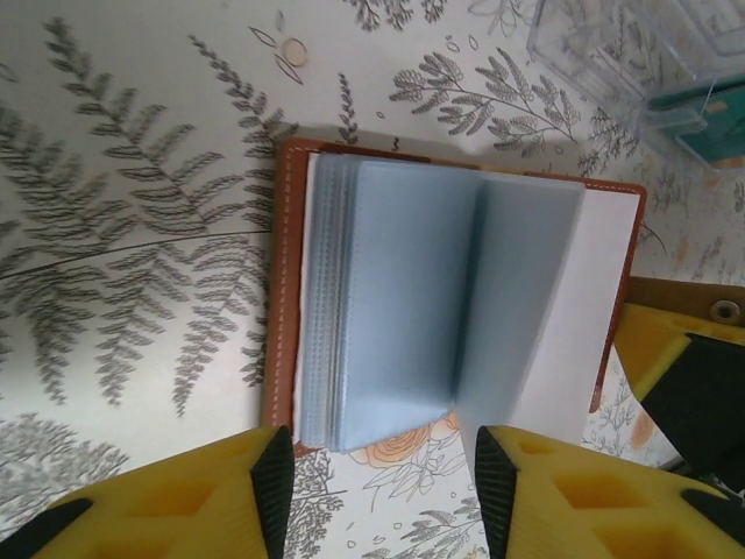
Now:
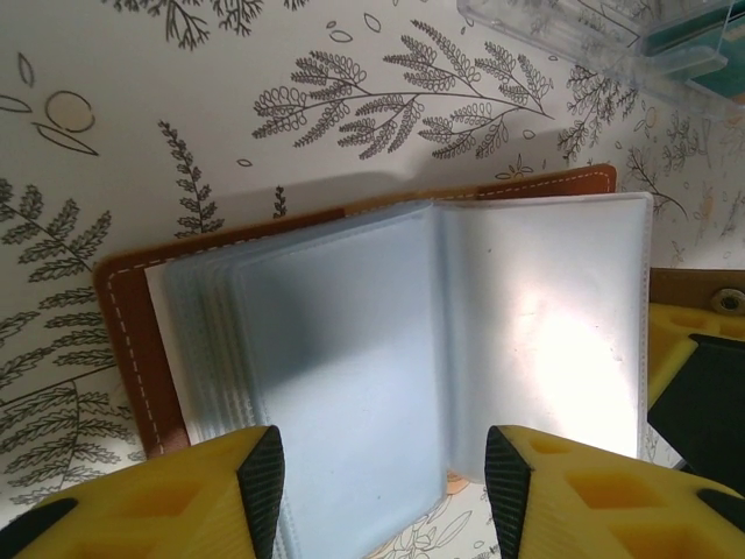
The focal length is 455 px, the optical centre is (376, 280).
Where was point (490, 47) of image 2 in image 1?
[543, 79]
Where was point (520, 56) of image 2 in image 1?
[561, 91]
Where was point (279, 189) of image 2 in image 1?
[396, 139]
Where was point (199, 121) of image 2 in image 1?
[361, 79]
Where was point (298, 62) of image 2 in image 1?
[425, 57]
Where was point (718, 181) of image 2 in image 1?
[693, 231]
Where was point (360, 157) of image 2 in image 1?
[448, 133]
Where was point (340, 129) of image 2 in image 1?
[440, 109]
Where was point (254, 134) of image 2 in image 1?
[390, 97]
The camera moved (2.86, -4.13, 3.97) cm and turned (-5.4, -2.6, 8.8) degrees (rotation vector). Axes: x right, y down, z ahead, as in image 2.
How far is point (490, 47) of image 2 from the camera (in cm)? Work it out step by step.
Match in image 1: (543, 79)
Lens distortion: small
Without the rotation = (543, 79) rotated by (5.4, 2.6, -8.8) degrees = (537, -6)
Parallax in y = -6 − 47 = -53 px
Pixels from centre = -6 − 280 = -286 px
Depth = (focal length × move down − pixels from centre × move ahead) / parallax = (455 × (-4.13) − (-286) × 3.97) / (-53) = (-1879.15 − (-1135.42)) / (-53) = -743.73 / (-53) = 14.0 cm
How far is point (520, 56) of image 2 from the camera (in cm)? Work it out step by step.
Match in image 1: (561, 91)
Lens distortion: small
Without the rotation = (561, 91) rotated by (5.4, 2.6, -8.8) degrees = (558, 4)
Parallax in y = 4 − 56 = -52 px
Pixels from centre = 4 − 280 = -276 px
Depth = (focal length × move down − pixels from centre × move ahead) / parallax = (455 × (-4.13) − (-276) × 3.97) / (-52) = (-1879.15 − (-1095.72)) / (-52) = -783.43 / (-52) = 15.1 cm
